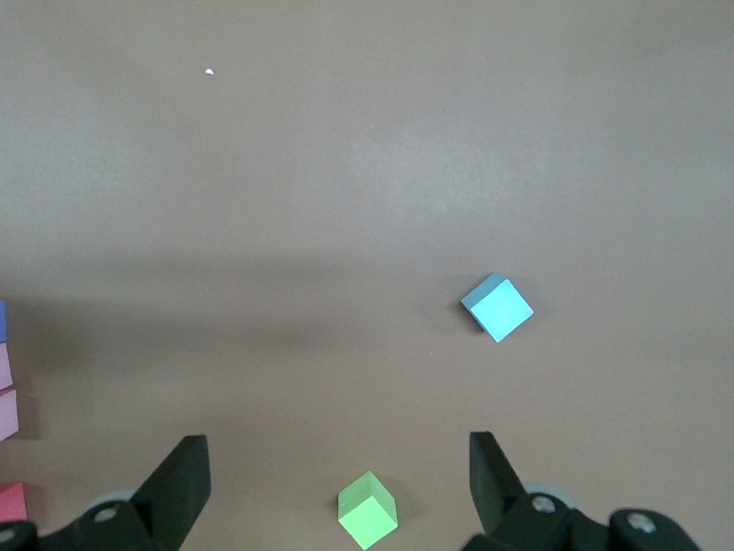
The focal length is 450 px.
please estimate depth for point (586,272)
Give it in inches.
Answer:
Estimated at 24.3 in.
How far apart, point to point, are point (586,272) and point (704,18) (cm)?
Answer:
Best guess: 35.5 cm.
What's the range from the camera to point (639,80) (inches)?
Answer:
Roughly 22.8 in from the viewpoint.
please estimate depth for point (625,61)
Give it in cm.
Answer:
Point (625,61) sits about 57.6 cm away.
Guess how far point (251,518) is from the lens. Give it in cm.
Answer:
I'd say 66.0 cm.
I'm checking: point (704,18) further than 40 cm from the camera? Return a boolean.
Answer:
True
